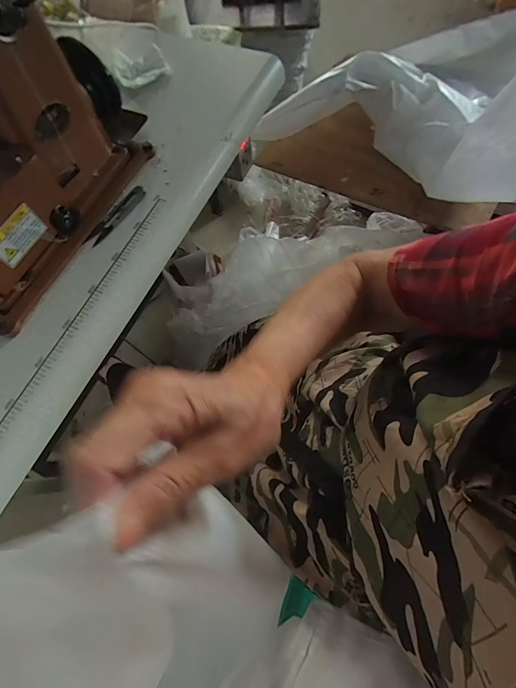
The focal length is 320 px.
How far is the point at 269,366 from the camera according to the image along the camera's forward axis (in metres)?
0.22

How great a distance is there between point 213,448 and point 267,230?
1.01 m

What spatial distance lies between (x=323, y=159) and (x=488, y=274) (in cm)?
67.1

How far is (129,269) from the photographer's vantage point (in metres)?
0.41

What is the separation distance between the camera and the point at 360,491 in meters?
0.29

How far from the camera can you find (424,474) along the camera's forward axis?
0.22m

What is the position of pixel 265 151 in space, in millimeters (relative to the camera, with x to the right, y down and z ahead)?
(19, -491, 824)

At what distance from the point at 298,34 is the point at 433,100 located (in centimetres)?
109.6

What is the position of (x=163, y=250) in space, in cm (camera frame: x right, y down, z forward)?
(-12.5, -12.5, 43.2)

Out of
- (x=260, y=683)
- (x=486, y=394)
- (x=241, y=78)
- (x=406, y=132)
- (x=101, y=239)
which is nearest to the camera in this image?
(x=486, y=394)

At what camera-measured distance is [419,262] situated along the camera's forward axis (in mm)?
260

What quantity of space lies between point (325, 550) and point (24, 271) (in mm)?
471

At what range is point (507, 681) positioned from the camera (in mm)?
161

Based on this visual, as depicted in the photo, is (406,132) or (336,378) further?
(406,132)

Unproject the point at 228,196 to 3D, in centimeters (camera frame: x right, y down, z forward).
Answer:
(-12.0, -61.0, 133.9)

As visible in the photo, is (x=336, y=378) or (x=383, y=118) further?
(x=383, y=118)

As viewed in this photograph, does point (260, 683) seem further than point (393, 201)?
No

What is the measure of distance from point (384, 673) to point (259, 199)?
1.40m

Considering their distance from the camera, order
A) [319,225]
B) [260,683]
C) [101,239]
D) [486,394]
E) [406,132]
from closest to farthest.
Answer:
[486,394], [260,683], [101,239], [406,132], [319,225]

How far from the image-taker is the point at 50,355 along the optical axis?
363 mm

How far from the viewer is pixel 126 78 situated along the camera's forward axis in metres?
0.54

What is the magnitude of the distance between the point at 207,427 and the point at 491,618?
184 millimetres

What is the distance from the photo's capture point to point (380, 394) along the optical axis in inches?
11.62
